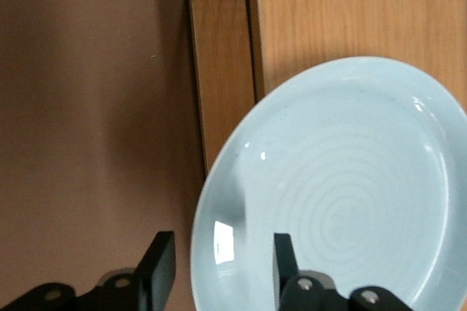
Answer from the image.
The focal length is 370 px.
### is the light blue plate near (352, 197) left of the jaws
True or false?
False

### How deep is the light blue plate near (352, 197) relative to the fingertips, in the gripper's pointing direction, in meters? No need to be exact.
0.05 m

